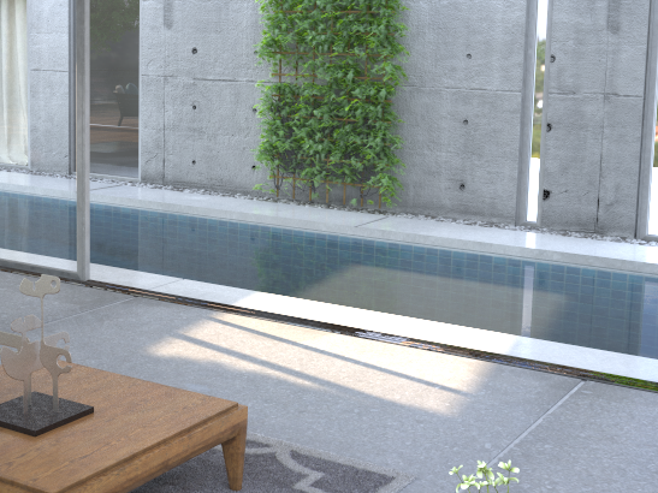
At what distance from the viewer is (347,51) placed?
10.5 m

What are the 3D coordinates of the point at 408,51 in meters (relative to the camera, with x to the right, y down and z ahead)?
(0.77, -1.89, 10.28)

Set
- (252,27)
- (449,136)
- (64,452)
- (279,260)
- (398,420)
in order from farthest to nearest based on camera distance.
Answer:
(252,27), (449,136), (279,260), (398,420), (64,452)

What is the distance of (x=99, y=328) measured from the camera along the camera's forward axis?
6259mm

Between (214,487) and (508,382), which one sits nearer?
(214,487)

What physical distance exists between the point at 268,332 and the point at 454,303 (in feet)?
5.39

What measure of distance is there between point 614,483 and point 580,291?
3.67 m

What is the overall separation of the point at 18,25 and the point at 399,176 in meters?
4.48

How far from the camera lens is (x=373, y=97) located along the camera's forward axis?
413 inches

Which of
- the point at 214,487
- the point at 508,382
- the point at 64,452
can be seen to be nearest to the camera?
the point at 64,452

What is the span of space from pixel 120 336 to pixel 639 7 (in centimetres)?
565

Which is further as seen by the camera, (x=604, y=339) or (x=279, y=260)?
(x=279, y=260)

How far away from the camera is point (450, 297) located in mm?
7590

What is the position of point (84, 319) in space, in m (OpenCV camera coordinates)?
(-1.48, 0.44, 6.45)

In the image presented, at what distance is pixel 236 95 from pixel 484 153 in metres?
2.89

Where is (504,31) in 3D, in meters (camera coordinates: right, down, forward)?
(1.63, -2.00, 9.92)

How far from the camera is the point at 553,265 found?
881 centimetres

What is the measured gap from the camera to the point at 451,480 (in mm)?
4315

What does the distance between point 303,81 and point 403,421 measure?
21.8 feet

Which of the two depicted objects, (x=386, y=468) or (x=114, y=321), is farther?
(x=114, y=321)

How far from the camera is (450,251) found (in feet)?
30.3

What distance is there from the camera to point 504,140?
33.1ft

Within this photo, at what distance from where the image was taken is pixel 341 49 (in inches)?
414
